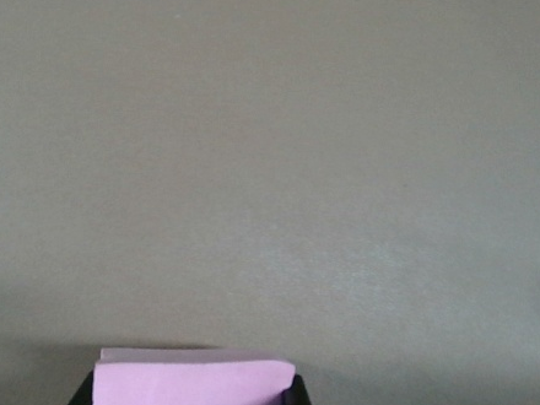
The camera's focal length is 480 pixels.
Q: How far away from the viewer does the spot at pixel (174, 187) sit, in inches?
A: That's 8.7in.
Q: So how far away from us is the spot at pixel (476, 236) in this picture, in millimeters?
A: Depth: 266mm.
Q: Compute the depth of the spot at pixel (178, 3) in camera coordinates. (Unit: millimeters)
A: About 237mm from the camera.
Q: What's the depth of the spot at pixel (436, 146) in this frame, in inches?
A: About 10.5in.
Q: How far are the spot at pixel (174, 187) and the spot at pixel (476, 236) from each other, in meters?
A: Looks like 0.164m.
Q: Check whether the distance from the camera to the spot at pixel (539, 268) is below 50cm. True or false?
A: True
